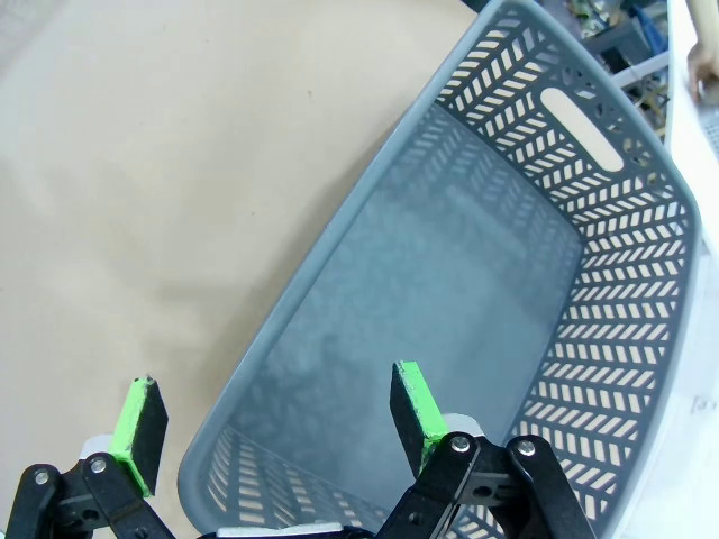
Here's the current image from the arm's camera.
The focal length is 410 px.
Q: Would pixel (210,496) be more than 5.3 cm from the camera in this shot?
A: Yes.
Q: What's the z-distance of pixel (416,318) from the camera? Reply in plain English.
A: Pixel (416,318) appears at a camera distance of 27.1 cm.
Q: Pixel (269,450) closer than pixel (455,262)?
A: Yes.
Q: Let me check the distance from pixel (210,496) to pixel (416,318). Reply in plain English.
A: Pixel (210,496) and pixel (416,318) sit about 18.2 cm from each other.
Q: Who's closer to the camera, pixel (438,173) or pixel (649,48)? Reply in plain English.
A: Of pixel (438,173) and pixel (649,48), the one in front from the camera's view is pixel (438,173).
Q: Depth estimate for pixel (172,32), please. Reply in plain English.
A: The z-distance from the camera to pixel (172,32) is 23.7 cm.
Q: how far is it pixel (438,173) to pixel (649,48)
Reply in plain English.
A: In the real scene, pixel (438,173) and pixel (649,48) are separated by 196.9 cm, point to point.
